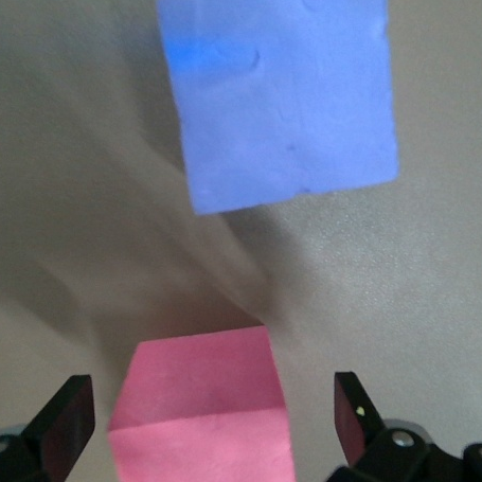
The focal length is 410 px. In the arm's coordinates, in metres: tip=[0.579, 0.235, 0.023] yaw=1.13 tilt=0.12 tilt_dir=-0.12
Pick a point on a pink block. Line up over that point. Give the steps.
Pink block: pixel (203, 407)
Going straight down, the gripper lands at: (214, 378)
Gap right in the image ≈ -0.003 m
Gap up in the image ≈ 0.006 m (as if seen from straight overhead; perspective puts the point's pixel below the landing spot)
Image right, in the arm's axes = (cos(yaw), sin(yaw)) = (cos(1.13), sin(1.13)) = (0.427, 0.904)
Image up, in the arm's axes = (-sin(yaw), cos(yaw)) = (-0.904, 0.427)
Move = gap right * image right + gap up * image up = -0.003 * (0.427, 0.904) + 0.006 * (-0.904, 0.427) = (-0.007, 0.000) m
Target = tip + move = (0.579, 0.235) + (-0.007, 0.000) = (0.572, 0.235) m
Length of the move = sqrt((-0.007)^2 + 0.000^2) = 0.007 m
Lined up before moving (within 0.02 m)? 0.007 < 0.02, so yes
